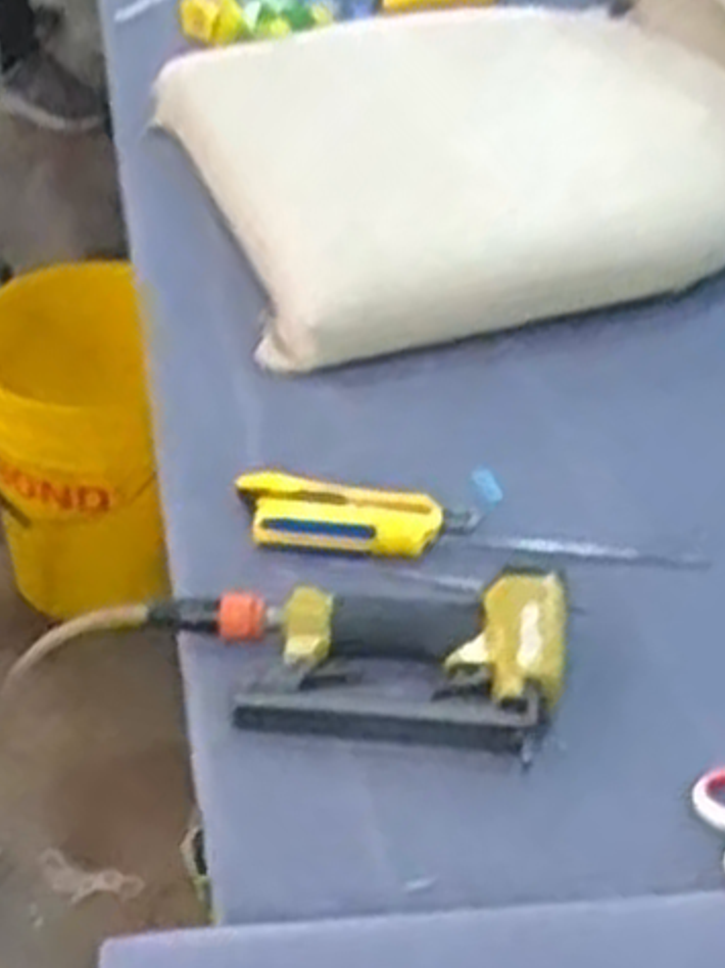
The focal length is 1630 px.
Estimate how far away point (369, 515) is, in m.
1.087
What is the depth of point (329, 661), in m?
0.990
